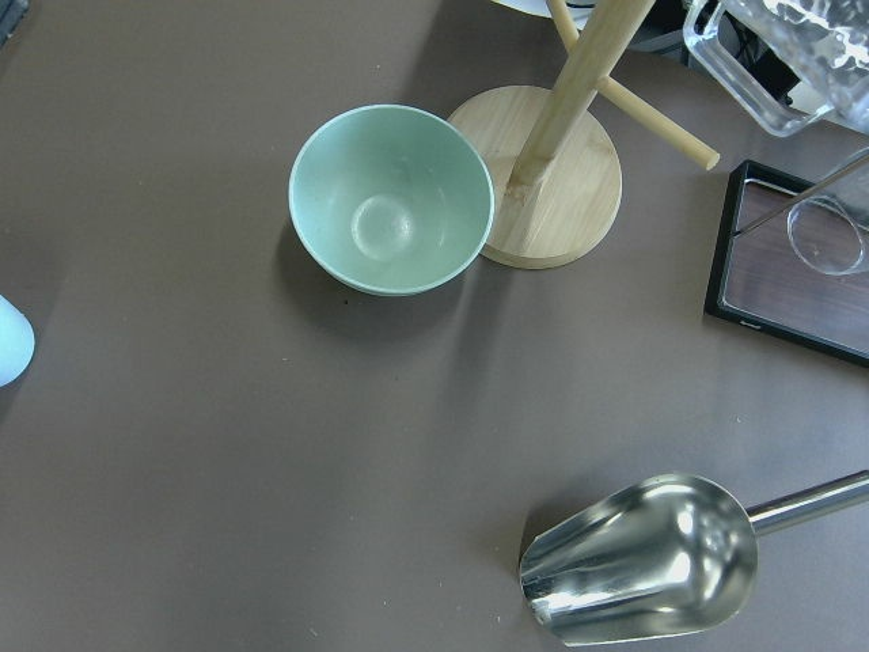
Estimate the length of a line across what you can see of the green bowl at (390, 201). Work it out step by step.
Real span ~ 13.3 cm
Edges: (331, 120), (450, 278)
Apparent span = sqrt((450 - 331)**2 + (278 - 120)**2) = 198 px
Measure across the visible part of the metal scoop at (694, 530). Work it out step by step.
Real span ~ 9.2 cm
Edges: (687, 476), (707, 628)
Apparent span = sqrt((707 - 687)**2 + (628 - 476)**2) = 153 px
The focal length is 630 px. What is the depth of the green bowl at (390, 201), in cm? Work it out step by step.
Depth = focal length * real span / apparent span = 630 * 13.3 / 198 = 42.3 cm
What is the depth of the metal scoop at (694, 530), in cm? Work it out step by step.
Depth = focal length * real span / apparent span = 630 * 9.2 / 153 = 37.9 cm
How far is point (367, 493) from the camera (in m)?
0.415
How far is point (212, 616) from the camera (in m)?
0.386
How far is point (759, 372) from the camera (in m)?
0.475
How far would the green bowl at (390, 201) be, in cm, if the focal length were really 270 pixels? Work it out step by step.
Depth = focal length * real span / apparent span = 270 * 13.3 / 198 = 18.1 cm
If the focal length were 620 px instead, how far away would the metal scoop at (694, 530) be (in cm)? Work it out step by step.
Depth = focal length * real span / apparent span = 620 * 9.2 / 153 = 37.3 cm
